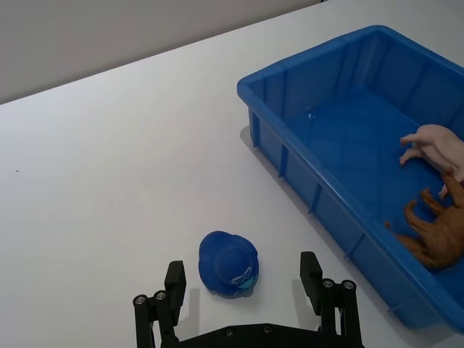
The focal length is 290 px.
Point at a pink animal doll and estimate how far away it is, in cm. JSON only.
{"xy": [435, 145], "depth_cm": 25.2}
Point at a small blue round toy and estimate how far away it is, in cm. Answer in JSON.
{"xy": [228, 263], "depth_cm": 18.8}
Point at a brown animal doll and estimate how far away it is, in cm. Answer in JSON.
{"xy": [438, 235], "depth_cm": 20.1}
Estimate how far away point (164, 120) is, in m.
0.334
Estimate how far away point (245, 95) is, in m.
0.244
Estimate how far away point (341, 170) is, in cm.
27.1
